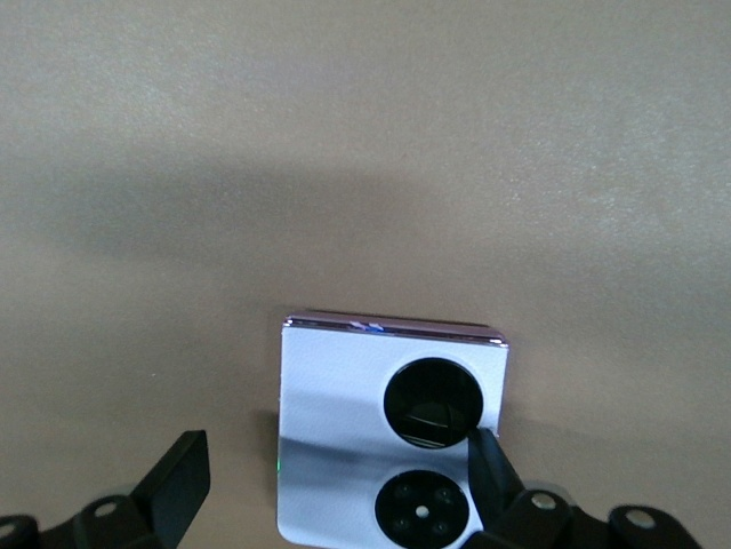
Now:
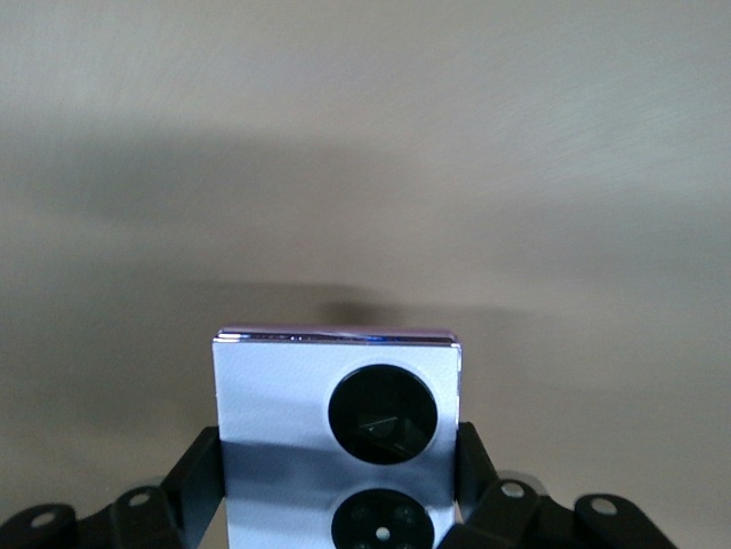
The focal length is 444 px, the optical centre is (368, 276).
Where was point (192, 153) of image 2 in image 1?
[338, 117]
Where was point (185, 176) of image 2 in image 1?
[326, 144]
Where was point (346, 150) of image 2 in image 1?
[530, 120]
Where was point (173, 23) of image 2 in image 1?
out of view
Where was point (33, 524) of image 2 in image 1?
on the gripper
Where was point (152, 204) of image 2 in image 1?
[281, 176]
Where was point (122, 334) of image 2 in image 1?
[223, 335]
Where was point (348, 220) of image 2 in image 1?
[523, 207]
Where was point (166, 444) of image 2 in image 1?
[258, 475]
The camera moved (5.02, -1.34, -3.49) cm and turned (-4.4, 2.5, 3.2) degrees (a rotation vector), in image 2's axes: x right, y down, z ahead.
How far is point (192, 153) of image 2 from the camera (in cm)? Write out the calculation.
In image 1: (338, 117)
Lens distortion: small
With the camera's turn undone = (338, 117) rotated by (4.4, -2.5, -3.2) degrees = (307, 79)
Disparity in x = 307 - 192 = 115 px
Pixels from centre = 307 - 368 = -61 px
Depth = (focal length * move right - pixels from centre * move ahead) / disparity = (444 * 5.02 - (-61) * (-3.49)) / 115 = (2228.88 - 212.89) / 115 = 2015.99 / 115 = 17.5 cm
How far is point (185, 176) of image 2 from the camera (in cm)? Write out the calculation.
In image 1: (326, 144)
Lens distortion: small
With the camera's turn undone = (326, 144) rotated by (4.4, -2.5, -3.2) degrees = (296, 108)
Disparity in x = 296 - 185 = 111 px
Pixels from centre = 296 - 368 = -72 px
Depth = (focal length * move right - pixels from centre * move ahead) / disparity = (444 * 5.02 - (-72) * (-3.49)) / 111 = (2228.88 - 251.28) / 111 = 1977.6 / 111 = 17.8 cm
